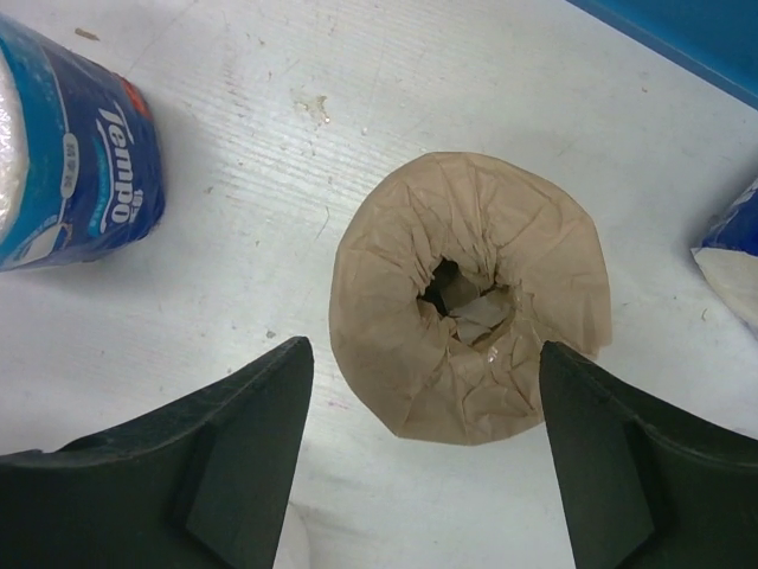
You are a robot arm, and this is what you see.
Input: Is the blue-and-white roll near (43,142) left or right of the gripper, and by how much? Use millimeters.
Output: Roughly 135 millimeters to the left.
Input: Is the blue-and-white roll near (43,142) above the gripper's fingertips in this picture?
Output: Yes.
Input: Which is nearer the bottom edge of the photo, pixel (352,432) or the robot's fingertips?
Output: Pixel (352,432) is nearer the bottom of the photo than the robot's fingertips.
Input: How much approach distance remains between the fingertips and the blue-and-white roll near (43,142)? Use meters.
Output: Looks like 0.072 meters.
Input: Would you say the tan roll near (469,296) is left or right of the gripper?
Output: Right for the tan roll near (469,296).
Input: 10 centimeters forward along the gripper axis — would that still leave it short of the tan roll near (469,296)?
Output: no
